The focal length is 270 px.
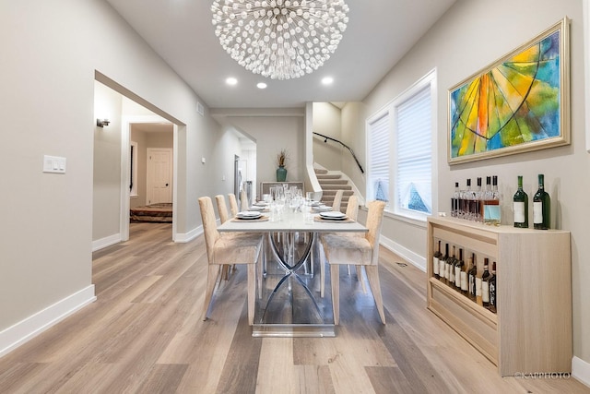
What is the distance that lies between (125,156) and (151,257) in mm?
2196

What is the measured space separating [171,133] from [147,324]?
27.9 feet

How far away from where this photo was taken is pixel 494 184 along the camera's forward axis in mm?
1830

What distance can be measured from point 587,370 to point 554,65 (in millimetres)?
1640

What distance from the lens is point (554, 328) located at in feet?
4.74

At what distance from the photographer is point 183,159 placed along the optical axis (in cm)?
476

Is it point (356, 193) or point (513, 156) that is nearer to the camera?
point (513, 156)

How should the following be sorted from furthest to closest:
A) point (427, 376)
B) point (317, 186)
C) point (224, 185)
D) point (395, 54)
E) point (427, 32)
point (224, 185) > point (317, 186) > point (395, 54) > point (427, 32) > point (427, 376)

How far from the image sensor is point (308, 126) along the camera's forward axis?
595cm

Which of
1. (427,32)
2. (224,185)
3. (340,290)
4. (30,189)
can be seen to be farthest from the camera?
(224,185)

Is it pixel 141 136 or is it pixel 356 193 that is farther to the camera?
pixel 141 136

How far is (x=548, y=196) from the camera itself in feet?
5.14

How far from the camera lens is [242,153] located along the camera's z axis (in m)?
11.9

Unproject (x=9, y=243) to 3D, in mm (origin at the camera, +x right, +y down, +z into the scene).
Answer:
(-1757, 284, 1661)

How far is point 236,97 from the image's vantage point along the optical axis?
17.8 ft

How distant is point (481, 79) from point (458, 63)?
1.63ft

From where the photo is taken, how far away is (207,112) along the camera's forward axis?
6027 millimetres

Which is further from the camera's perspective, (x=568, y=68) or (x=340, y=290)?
(x=340, y=290)

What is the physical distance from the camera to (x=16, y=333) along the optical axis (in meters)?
1.66

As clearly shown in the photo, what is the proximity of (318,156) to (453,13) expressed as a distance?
5444 millimetres

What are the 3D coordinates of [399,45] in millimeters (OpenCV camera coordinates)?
(1330, -1922, 3430)

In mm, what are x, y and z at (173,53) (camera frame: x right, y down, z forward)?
(-1635, -1940, 3639)

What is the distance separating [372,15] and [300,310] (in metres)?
2.97
